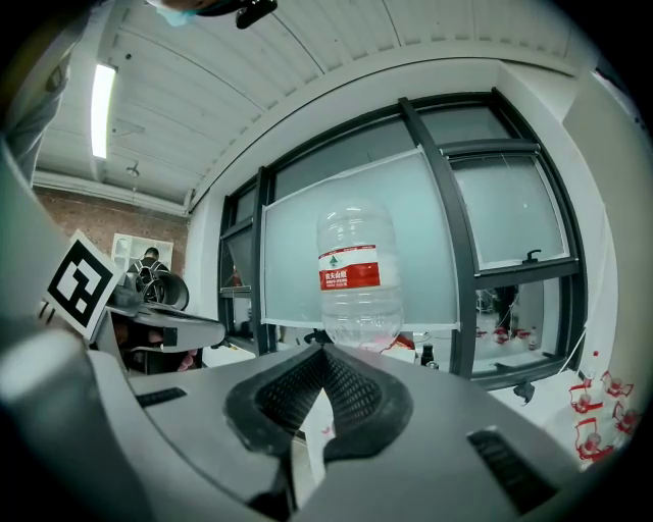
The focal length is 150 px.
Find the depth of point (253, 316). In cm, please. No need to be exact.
136 centimeters
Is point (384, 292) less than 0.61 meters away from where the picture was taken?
Yes
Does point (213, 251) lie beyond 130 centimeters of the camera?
Yes
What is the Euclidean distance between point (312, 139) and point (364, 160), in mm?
626 millimeters
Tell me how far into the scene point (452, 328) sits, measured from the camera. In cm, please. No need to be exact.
68 centimeters
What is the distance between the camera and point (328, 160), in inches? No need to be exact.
50 inches
